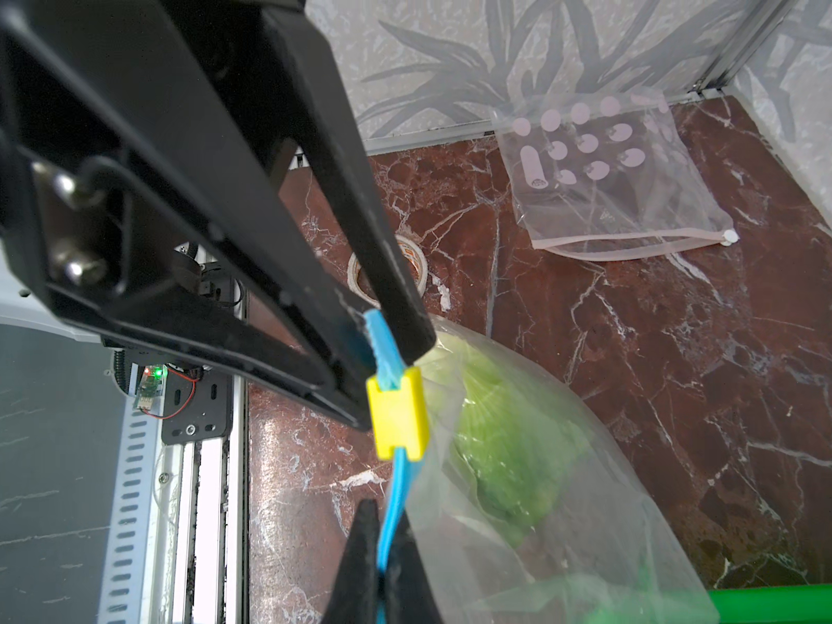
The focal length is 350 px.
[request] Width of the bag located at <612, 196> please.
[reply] Around 237 millimetres, I'd say.
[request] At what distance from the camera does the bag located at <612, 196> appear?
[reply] I'd estimate 428 millimetres.
